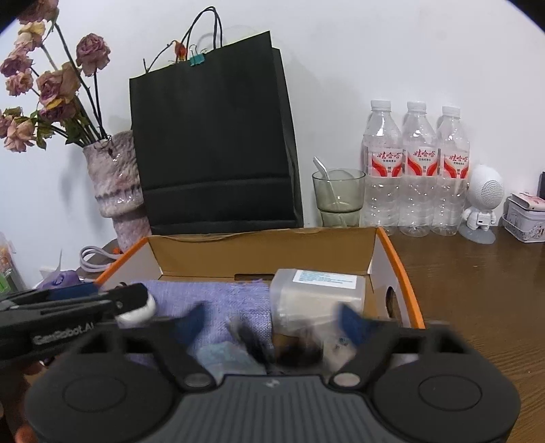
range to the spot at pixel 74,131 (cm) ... 33
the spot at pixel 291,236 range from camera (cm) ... 30
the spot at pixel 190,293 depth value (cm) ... 22
